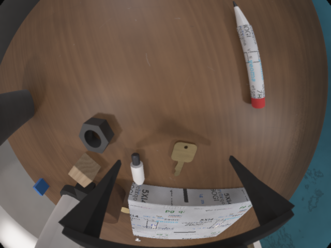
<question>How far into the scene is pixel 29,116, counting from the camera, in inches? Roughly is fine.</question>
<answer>4</answer>
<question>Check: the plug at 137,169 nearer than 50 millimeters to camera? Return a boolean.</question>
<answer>false</answer>
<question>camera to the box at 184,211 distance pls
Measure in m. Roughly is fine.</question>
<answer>0.14</answer>
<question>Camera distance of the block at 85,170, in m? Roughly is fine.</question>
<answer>0.12</answer>
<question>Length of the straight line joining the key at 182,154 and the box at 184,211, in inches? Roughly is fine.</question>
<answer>3</answer>
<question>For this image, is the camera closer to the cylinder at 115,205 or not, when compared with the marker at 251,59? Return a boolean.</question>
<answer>false</answer>
